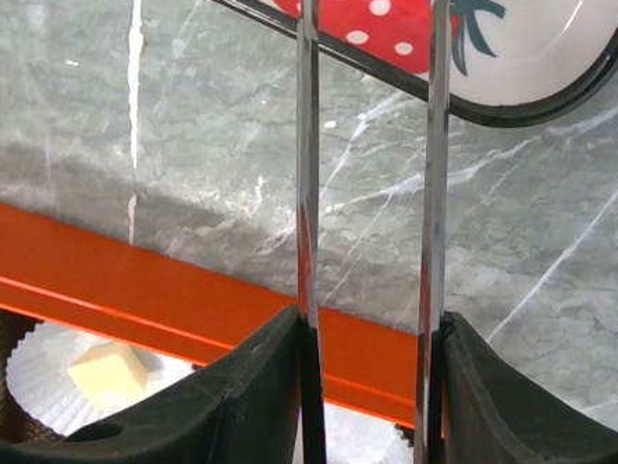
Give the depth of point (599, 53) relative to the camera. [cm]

About 20.8 centimetres.

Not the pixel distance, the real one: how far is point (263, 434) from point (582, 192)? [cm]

About 19.6 centimetres.

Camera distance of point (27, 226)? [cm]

About 27.4 centimetres.

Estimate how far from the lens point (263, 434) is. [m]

About 0.101 metres.

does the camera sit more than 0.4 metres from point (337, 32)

No.

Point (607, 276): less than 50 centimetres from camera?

Yes.

